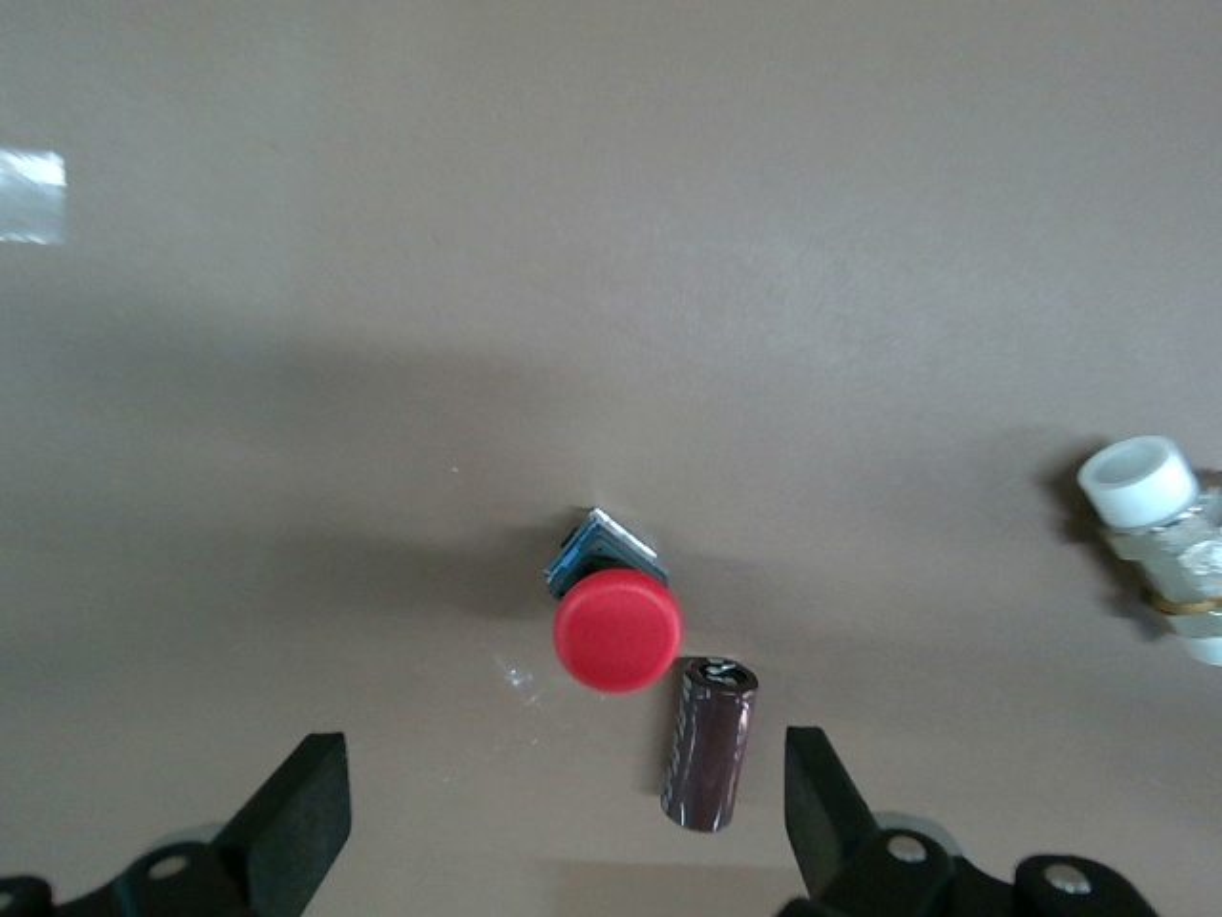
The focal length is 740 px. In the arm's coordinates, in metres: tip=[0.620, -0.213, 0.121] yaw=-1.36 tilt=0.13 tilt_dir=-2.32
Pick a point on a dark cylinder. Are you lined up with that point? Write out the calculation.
Dark cylinder: at (709, 740)
Spot straight below the gripper: (567, 648)
Offset right in the image ≈ 0.053 m
Offset up in the image ≈ -0.064 m
Image right, in the arm's axes = (cos(yaw), sin(yaw)) = (cos(-1.36), sin(-1.36)) = (0.209, -0.978)
Image up, in the arm's axes = (-sin(yaw), cos(yaw)) = (0.978, 0.209)
Move = offset right × image right + offset up × image up = 0.053 × (0.209, -0.978) + (-0.064) × (0.978, 0.209) = (-0.052, -0.065) m
Target = tip + move = (0.620, -0.213) + (-0.052, -0.065) = (0.568, -0.278) m
Distance to move = √((-0.052)² + (-0.065)²) = 0.083 m
Lined up (within 0.02 m)? 0.083 ≥ 0.02, so no
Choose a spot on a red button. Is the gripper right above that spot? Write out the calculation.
Red button: at (615, 631)
Spot straight below the gripper: (567, 648)
Offset right in the image ≈ 0.014 m
Offset up in the image ≈ 0.004 m
Image right, in the arm's axes = (cos(yaw), sin(yaw)) = (cos(-1.36), sin(-1.36)) = (0.209, -0.978)
Image up, in the arm's axes = (-sin(yaw), cos(yaw)) = (0.978, 0.209)
Move = offset right × image right + offset up × image up = 0.014 × (0.209, -0.978) + 0.004 × (0.978, 0.209) = (0.007, -0.013) m
Target = tip + move = (0.620, -0.213) + (0.007, -0.013) = (0.627, -0.226) m
Distance to move = √(0.007² + (-0.013)²) = 0.015 m
Lined up (within 0.02 m)? 0.015 < 0.02, so yes
